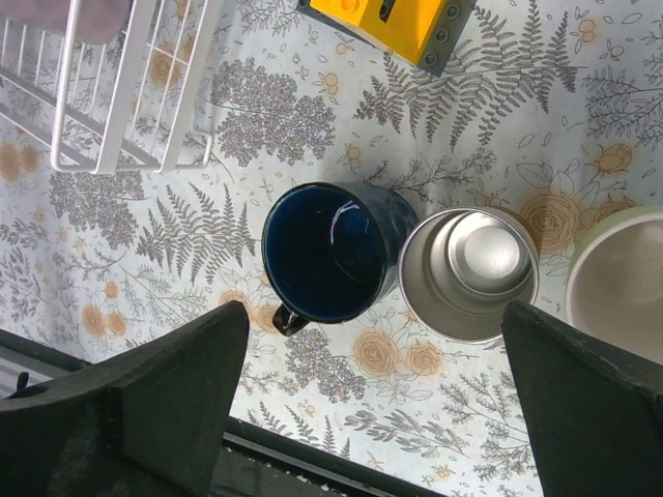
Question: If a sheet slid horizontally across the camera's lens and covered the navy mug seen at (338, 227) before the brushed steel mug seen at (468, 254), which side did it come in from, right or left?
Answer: left

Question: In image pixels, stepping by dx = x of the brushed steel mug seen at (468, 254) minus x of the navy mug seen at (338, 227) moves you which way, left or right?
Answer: right

